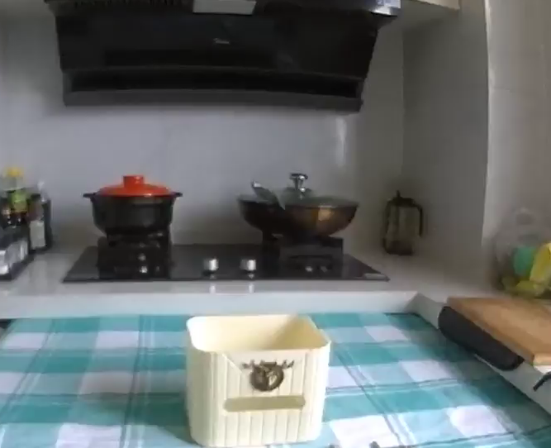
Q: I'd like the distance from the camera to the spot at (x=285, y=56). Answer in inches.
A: I'd estimate 55.9 in.
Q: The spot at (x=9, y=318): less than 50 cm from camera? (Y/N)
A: N.
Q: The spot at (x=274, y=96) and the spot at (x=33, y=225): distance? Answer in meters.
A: 0.796 m or so.
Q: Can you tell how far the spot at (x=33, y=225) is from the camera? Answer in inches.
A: Close to 53.0 in.
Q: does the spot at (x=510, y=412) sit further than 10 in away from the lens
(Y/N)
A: Y.
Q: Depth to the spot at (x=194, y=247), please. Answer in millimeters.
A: 1454 mm or so.
